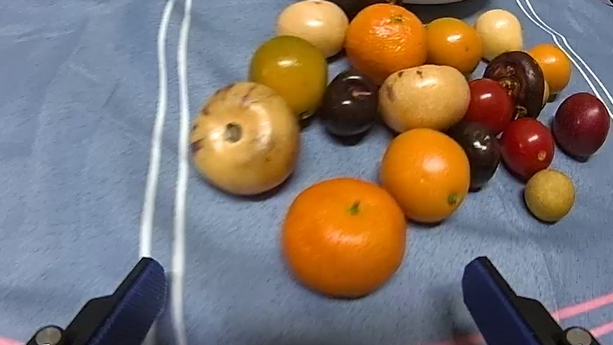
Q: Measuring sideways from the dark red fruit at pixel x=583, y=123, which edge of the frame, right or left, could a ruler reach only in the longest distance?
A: left
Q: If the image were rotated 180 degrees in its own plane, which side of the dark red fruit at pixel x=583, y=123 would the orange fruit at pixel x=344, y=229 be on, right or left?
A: right
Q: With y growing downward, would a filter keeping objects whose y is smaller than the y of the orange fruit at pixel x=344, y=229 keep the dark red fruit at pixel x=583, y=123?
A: yes
